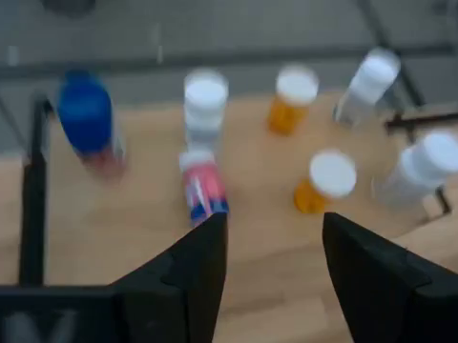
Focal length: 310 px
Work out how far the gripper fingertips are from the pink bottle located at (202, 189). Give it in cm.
19.1
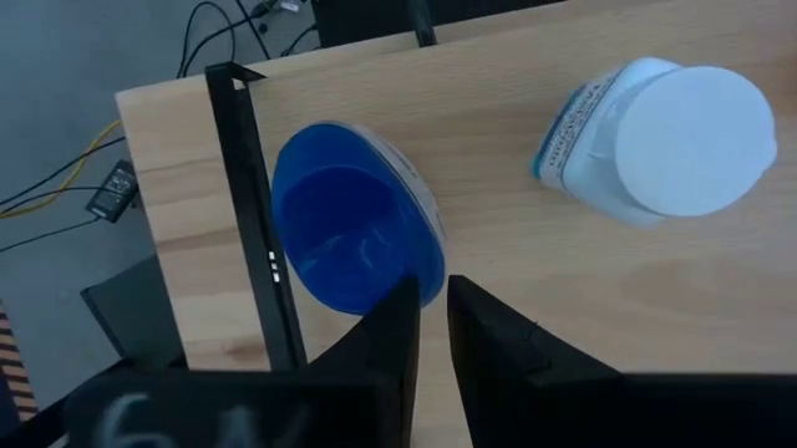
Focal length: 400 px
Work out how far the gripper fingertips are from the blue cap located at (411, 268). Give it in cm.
1.2
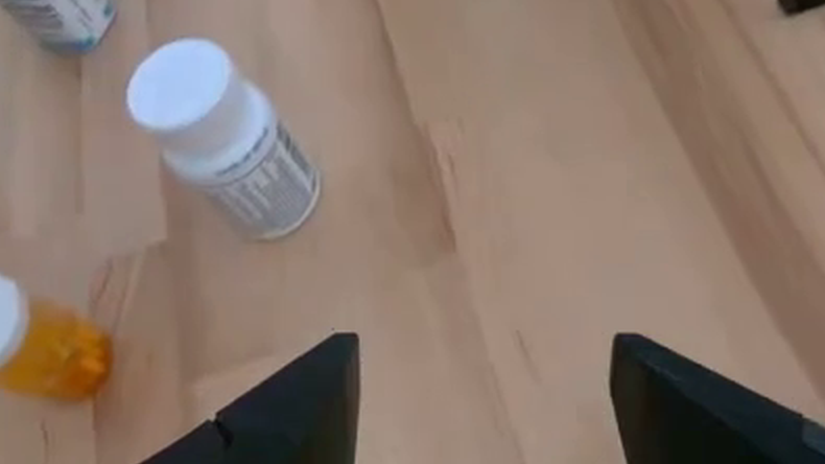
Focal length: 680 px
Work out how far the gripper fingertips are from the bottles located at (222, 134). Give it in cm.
19.0
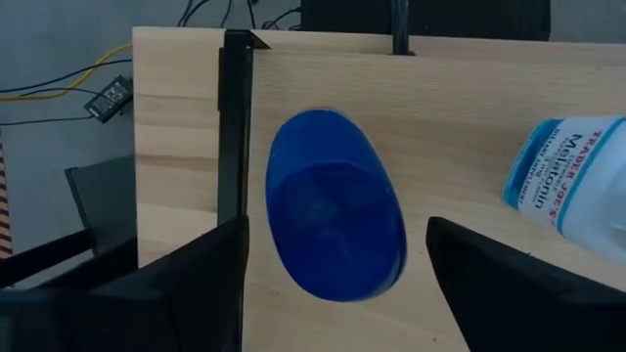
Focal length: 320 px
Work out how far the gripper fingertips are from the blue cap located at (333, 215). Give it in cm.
2.0
